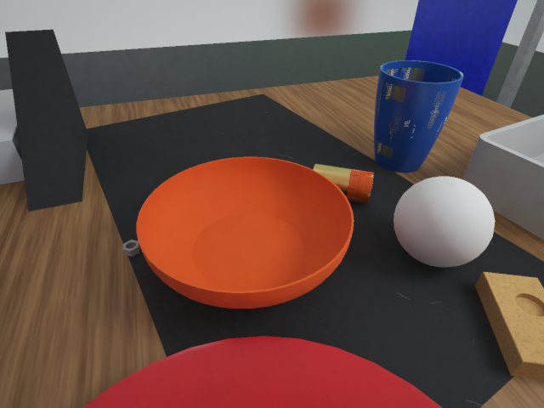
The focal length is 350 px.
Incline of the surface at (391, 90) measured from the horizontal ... 88°
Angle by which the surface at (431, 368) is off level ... 0°
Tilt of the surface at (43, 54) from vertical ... 52°
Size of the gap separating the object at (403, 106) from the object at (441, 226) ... 9.1 centimetres
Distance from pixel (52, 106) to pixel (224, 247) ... 26.4 centimetres
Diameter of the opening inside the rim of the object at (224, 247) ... 16.5 centimetres
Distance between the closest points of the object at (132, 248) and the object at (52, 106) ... 9.9 centimetres
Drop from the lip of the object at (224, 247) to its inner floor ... 4.3 centimetres
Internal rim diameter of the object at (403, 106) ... 7.9 centimetres
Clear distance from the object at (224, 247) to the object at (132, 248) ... 2.5 centimetres
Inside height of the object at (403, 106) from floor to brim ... 10.7 centimetres
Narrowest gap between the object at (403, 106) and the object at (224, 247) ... 11.9 centimetres
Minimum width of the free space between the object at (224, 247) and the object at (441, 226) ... 3.8 centimetres
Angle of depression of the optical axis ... 37°
